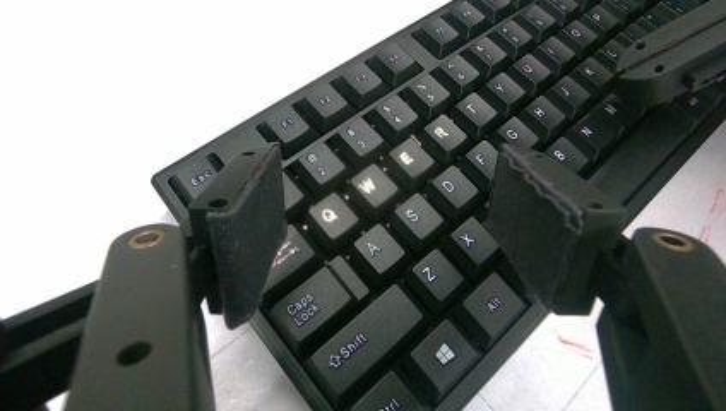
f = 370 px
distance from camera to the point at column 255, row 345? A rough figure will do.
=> The depth is 13 centimetres.
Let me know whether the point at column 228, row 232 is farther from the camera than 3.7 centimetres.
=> Yes.
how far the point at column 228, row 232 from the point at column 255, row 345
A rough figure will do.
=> Roughly 7 centimetres in a straight line.
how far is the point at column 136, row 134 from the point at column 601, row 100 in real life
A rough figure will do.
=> Roughly 21 centimetres in a straight line.
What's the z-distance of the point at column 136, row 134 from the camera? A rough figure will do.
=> Its depth is about 16 centimetres.
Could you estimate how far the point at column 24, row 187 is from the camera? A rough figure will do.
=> It's 14 centimetres away.
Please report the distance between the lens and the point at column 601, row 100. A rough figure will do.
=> Estimated at 17 centimetres.
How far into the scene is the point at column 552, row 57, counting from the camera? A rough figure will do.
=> Its depth is about 17 centimetres.
